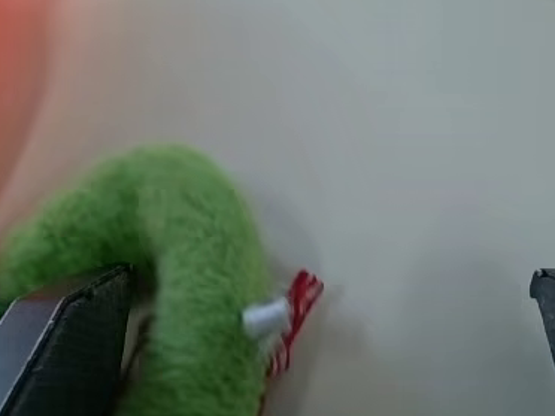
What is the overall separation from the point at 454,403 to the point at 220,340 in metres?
0.042

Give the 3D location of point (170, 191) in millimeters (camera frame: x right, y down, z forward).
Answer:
(-18, -3, 99)

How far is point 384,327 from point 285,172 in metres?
0.041

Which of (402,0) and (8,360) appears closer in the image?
(8,360)

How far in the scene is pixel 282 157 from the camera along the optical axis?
0.437ft

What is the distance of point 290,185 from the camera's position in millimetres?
128

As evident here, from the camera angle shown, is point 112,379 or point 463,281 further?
point 463,281

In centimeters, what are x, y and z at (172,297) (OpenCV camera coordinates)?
(-1.7, 1.4, 9.4)

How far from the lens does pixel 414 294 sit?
11.0 centimetres

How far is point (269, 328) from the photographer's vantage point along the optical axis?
94 millimetres

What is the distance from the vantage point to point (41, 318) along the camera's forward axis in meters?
0.071

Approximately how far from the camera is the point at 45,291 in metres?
0.080

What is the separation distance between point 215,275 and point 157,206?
0.015 meters

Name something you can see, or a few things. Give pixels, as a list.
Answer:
- green ring toggle (163, 394)

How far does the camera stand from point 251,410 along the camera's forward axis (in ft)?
0.297

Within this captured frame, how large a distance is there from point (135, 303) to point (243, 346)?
0.020 m

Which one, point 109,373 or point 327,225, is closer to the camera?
point 109,373

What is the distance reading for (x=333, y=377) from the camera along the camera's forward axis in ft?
0.340
